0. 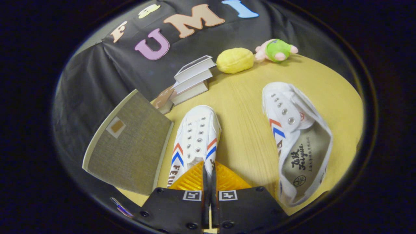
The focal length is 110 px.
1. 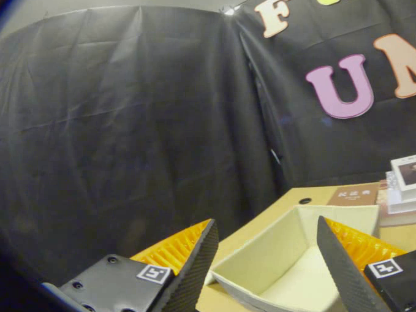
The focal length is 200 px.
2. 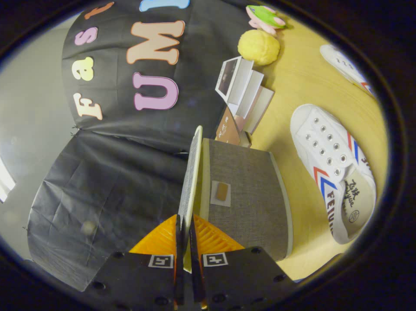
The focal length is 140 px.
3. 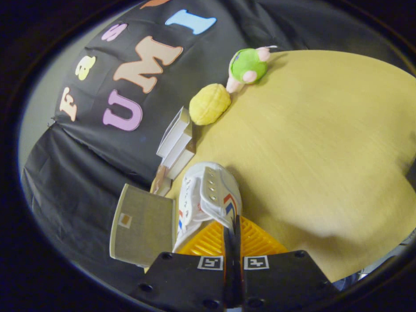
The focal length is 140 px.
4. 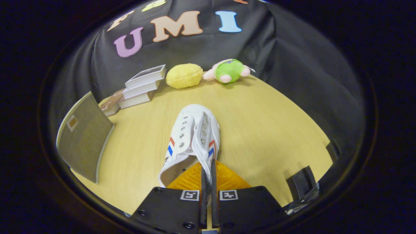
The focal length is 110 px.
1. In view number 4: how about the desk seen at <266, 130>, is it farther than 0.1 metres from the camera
Yes.
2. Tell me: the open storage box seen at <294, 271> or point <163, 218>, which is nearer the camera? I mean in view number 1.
open storage box seen at <294, 271>
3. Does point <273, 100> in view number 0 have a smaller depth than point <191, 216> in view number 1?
Yes.
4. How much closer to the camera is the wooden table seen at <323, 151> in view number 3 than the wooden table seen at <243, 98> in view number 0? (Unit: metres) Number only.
0.137
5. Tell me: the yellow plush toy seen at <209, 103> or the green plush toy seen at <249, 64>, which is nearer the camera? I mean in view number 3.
green plush toy
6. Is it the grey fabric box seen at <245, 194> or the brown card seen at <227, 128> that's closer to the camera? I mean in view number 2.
grey fabric box
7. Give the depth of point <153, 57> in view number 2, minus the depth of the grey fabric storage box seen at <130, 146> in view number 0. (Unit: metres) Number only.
0.452
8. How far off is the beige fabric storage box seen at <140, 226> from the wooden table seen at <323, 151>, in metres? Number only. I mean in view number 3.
0.423
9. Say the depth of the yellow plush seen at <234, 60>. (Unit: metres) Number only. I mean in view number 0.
0.339
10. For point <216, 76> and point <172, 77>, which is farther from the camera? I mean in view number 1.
point <216, 76>
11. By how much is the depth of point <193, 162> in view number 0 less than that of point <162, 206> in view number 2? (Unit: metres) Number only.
0.688
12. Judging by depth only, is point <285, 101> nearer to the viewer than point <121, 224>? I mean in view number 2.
Yes.
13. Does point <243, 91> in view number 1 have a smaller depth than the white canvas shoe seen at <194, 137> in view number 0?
No.
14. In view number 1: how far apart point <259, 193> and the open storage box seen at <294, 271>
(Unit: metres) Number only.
0.719
